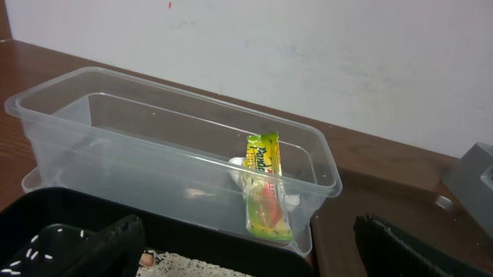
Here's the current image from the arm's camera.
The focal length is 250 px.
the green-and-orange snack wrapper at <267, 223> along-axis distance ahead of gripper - 14cm
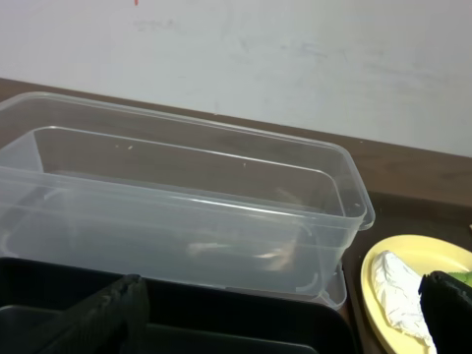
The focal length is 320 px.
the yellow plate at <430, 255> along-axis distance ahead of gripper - 22cm
